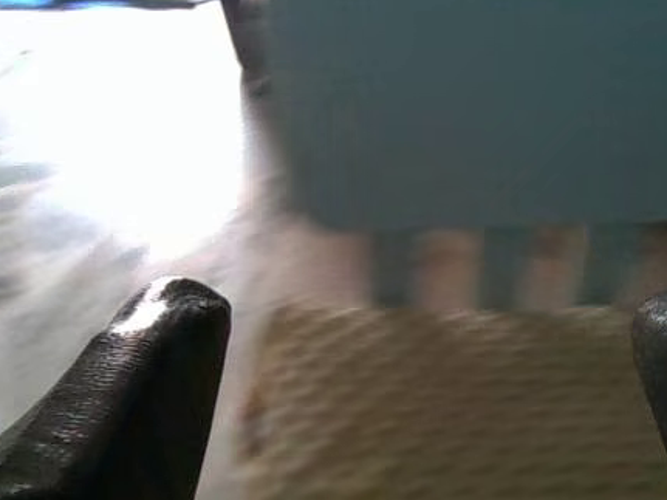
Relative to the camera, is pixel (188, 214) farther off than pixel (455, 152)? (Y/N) Y
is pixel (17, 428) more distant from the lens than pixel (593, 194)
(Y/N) N
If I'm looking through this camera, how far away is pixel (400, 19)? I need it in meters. 0.417 meters
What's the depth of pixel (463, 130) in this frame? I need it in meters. 0.452 meters
